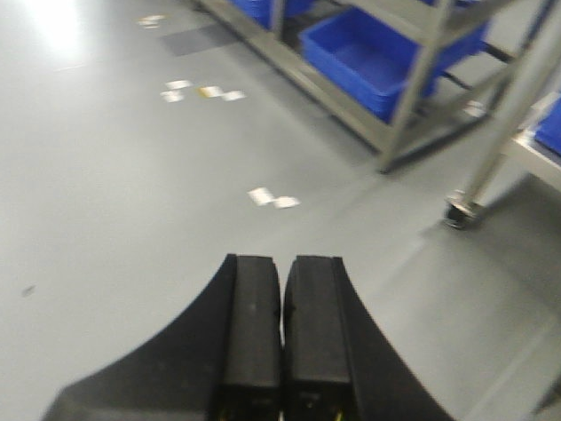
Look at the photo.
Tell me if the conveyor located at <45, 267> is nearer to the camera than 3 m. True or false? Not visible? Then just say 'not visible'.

not visible

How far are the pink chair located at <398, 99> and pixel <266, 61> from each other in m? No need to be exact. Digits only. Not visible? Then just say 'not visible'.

not visible

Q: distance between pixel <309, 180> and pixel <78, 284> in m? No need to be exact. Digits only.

0.8

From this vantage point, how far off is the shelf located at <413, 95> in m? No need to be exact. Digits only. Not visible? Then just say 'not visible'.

1.3

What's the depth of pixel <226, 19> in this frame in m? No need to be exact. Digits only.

2.0

